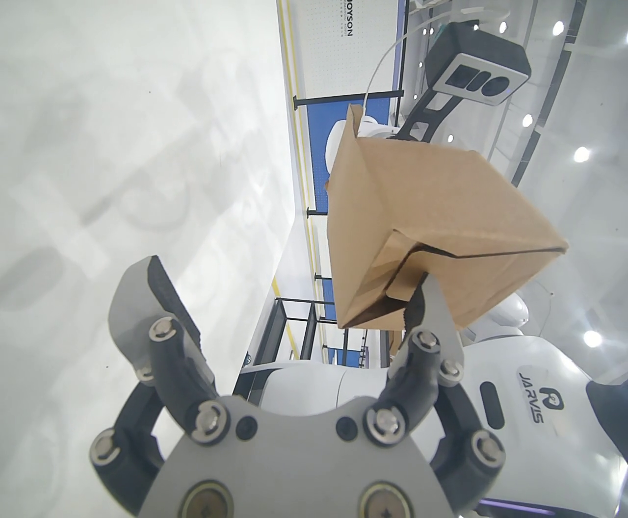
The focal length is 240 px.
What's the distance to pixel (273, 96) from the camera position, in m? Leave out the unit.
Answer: 0.447
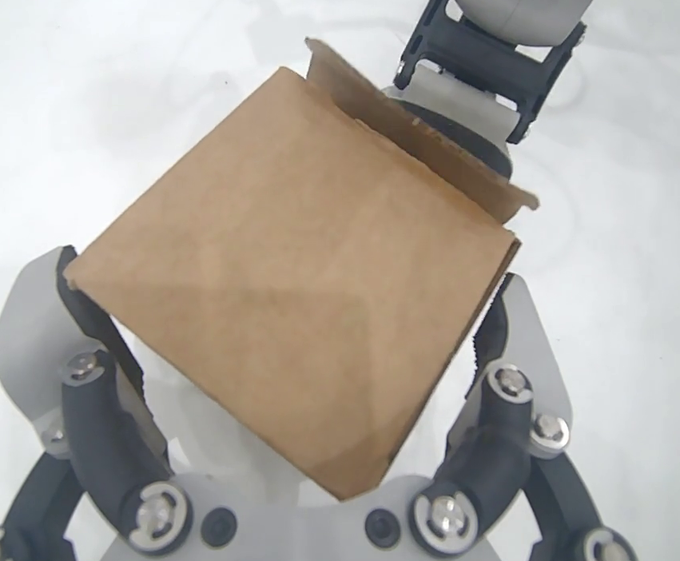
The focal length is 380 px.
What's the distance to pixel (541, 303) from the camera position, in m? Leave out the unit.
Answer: 0.199
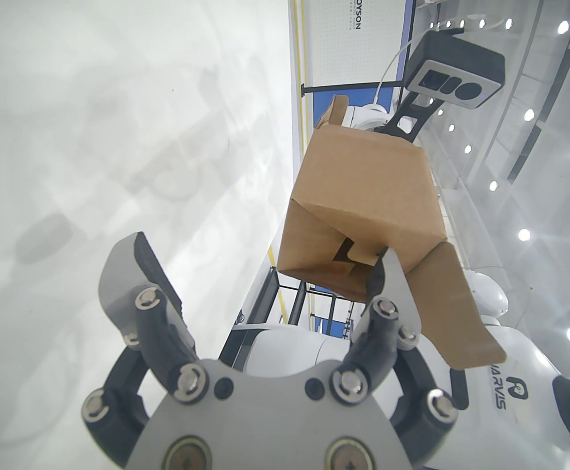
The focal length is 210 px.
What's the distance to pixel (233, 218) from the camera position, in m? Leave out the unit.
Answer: 0.359
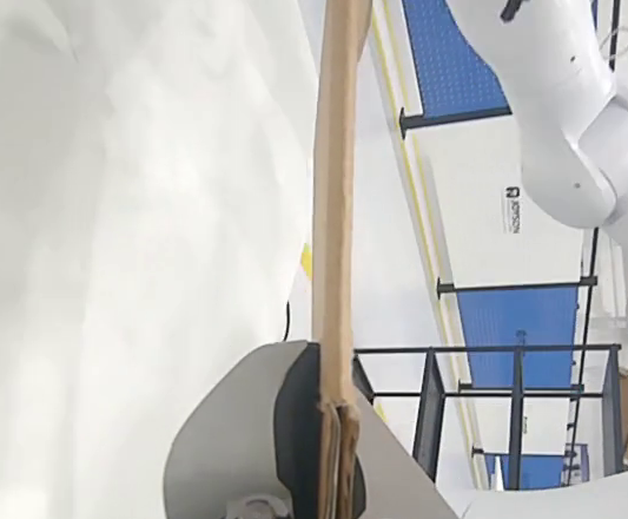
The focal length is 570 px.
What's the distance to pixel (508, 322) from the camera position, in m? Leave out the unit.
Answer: 3.842
